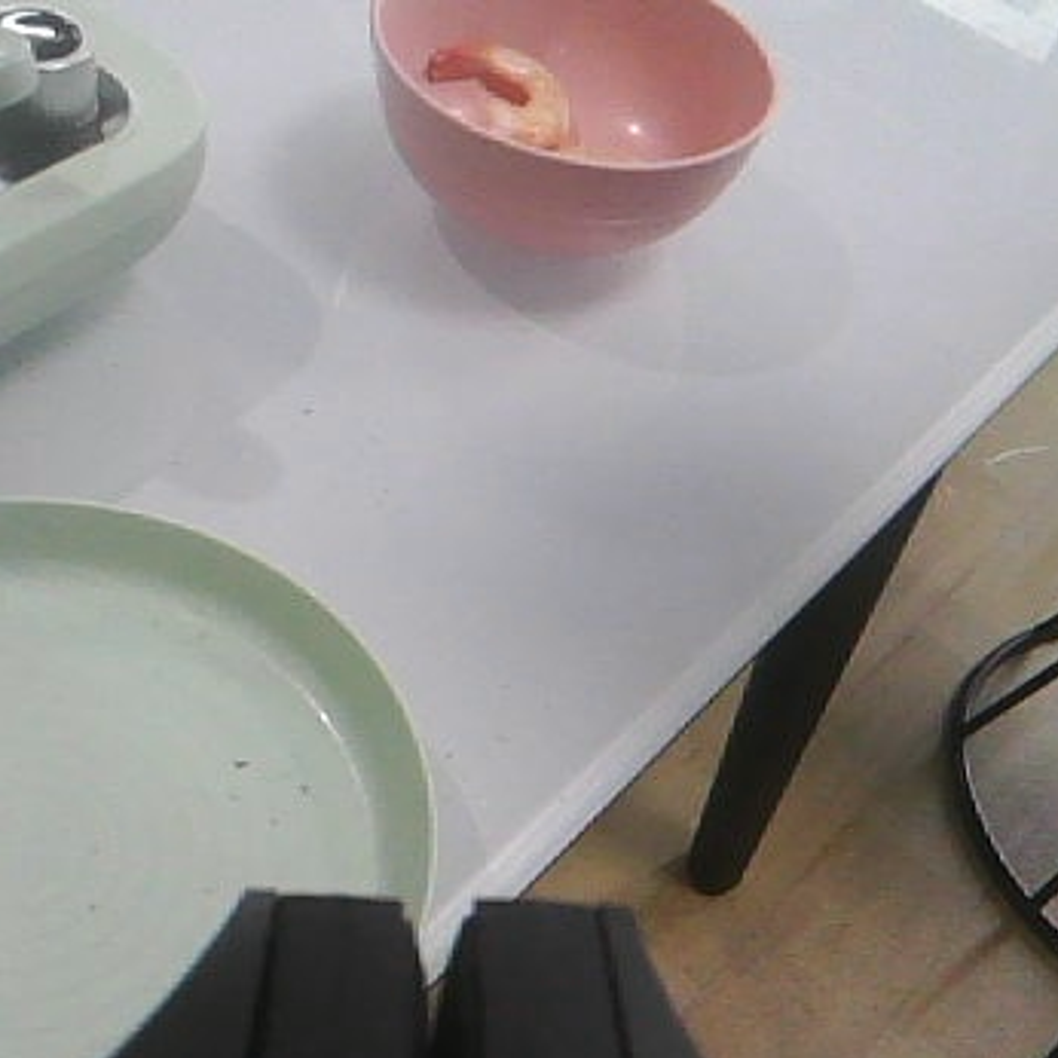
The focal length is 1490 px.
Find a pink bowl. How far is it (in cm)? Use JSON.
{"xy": [671, 90], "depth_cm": 53.4}
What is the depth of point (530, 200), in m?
0.461
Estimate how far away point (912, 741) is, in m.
1.480
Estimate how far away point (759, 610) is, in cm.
42.9
